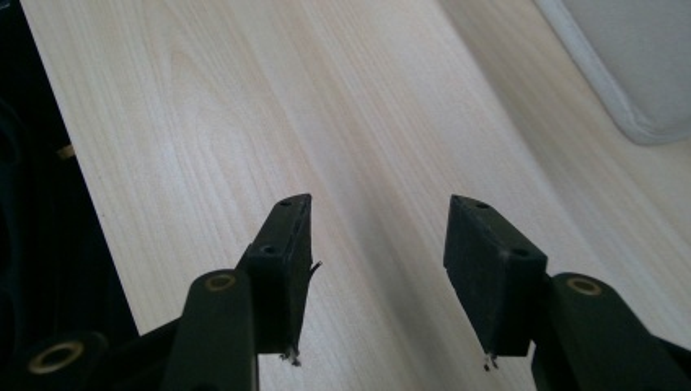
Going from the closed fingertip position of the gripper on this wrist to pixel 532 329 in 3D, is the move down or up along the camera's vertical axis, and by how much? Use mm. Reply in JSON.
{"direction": "down", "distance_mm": 21}

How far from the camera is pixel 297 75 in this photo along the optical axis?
0.568 feet

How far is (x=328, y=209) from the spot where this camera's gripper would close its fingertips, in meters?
0.05

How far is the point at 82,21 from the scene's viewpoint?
0.19 meters

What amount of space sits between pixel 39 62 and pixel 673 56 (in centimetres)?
42.1

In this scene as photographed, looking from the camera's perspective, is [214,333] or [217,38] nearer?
[214,333]

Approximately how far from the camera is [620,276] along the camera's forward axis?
143mm

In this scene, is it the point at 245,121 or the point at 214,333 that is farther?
the point at 245,121

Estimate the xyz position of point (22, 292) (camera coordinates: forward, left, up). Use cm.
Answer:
(23.4, 21.5, -6.5)

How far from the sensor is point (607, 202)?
0.486ft

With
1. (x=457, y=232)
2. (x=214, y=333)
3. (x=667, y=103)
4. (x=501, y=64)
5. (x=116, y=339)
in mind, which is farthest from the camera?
(x=116, y=339)

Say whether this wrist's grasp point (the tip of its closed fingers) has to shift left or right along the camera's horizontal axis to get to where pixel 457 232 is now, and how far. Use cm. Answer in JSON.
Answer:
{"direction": "right", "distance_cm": 2.2}

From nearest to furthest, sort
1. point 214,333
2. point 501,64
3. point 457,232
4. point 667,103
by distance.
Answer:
point 214,333 → point 457,232 → point 667,103 → point 501,64

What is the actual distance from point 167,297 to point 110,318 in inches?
5.28

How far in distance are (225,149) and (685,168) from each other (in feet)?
0.66

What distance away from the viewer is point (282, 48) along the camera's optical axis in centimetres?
17.7

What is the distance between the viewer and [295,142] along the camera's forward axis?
0.550ft

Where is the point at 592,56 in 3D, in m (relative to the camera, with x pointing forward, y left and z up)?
(0.150, -0.106, 0.059)

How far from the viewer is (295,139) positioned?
0.17m

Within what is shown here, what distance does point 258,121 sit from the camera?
0.563 feet

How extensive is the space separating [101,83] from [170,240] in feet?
0.31

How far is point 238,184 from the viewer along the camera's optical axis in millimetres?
168

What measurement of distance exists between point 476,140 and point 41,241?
11.43 inches

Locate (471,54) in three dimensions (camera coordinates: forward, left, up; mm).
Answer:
(165, -59, 66)

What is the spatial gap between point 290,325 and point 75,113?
184 millimetres

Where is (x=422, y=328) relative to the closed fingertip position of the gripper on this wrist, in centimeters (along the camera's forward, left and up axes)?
(3.6, -2.4, -4.9)

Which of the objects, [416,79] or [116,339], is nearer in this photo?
[416,79]
